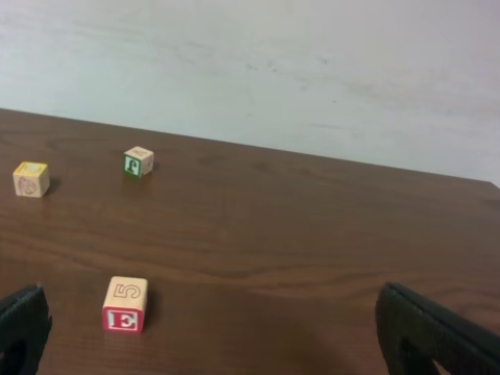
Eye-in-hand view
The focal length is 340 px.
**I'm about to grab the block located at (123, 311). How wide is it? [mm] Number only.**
30

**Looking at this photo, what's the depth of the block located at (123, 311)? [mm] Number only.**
255

